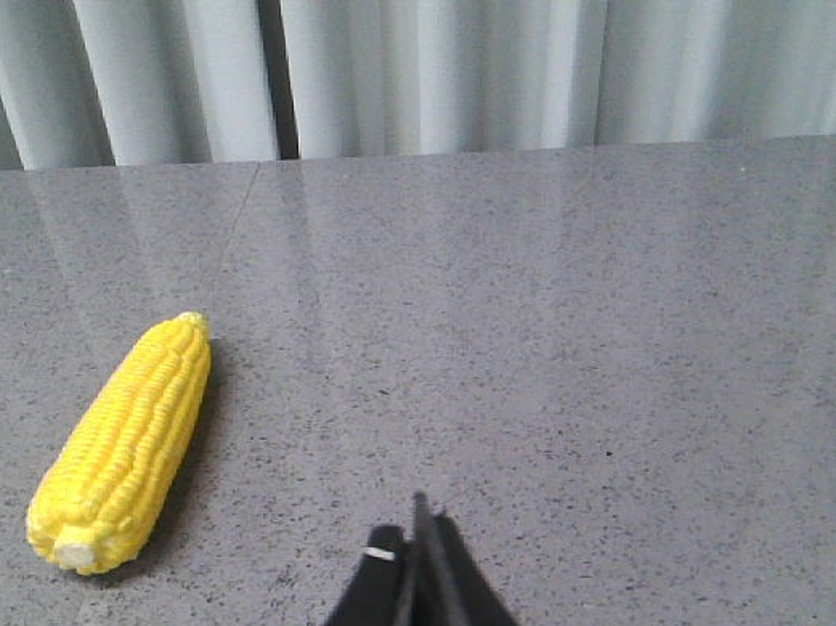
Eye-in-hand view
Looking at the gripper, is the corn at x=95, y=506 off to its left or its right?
left
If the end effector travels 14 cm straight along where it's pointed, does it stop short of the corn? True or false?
True.
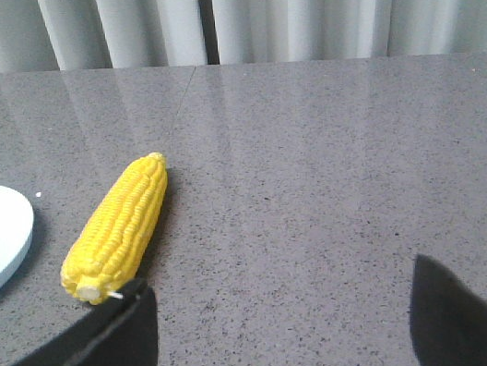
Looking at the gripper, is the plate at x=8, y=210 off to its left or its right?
left
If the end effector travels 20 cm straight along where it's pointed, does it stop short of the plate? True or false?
True.
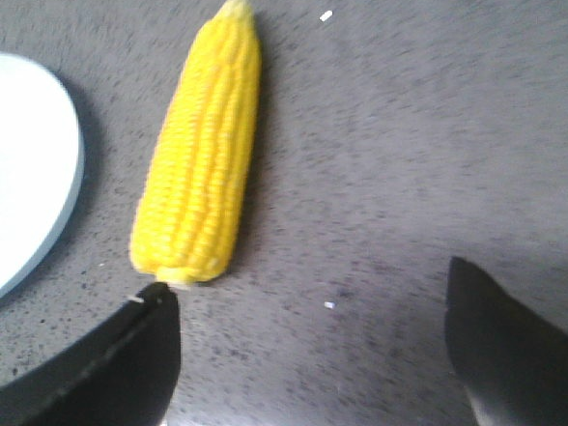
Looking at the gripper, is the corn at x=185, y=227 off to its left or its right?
left
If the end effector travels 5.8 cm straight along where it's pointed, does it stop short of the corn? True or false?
True.
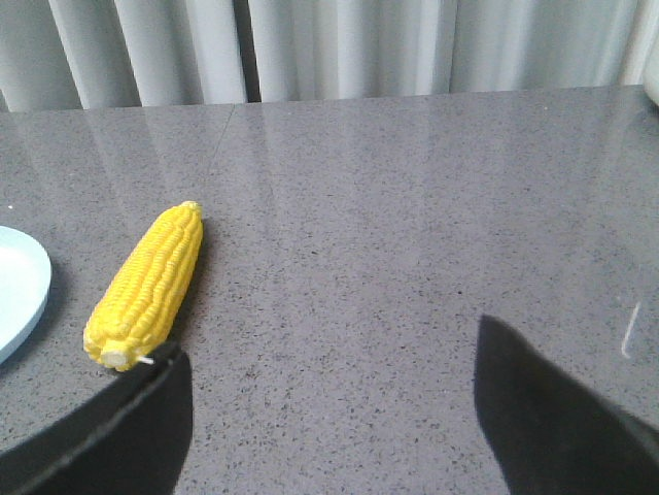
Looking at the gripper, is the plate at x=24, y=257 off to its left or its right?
left
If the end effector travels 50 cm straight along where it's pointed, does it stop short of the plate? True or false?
False.
